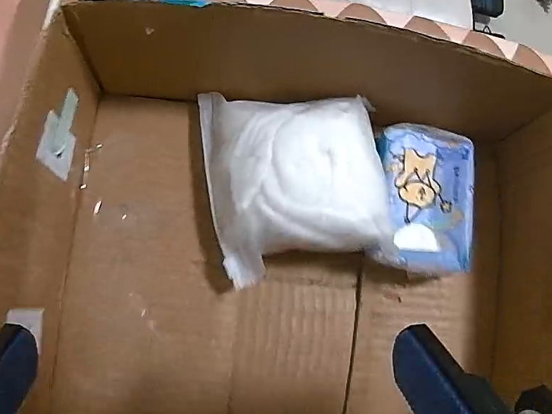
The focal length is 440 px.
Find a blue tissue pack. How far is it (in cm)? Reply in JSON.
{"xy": [428, 201], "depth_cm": 28.4}
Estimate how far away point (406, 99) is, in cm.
27.8
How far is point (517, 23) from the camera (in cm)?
121.2
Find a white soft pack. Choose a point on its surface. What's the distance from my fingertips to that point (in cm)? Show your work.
Where the fingertips would meet: pixel (213, 313), depth ≈ 13.1 cm
White soft pack: pixel (293, 179), depth ≈ 25.3 cm
Ahead = object depth - fingertip depth = 25.3 - 13.1 = 12.2 cm
Right of the fingertips ≈ 4.6 cm
Down from the fingertips ≈ -4.6 cm
Total distance = sqrt(ahead^2 + right^2 + down^2) = sqrt(12.2^2 + 4.6^2 + (-4.6)^2) = 13.8 cm
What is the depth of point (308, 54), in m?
0.25
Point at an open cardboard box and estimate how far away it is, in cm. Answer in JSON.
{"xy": [546, 186], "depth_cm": 25.0}
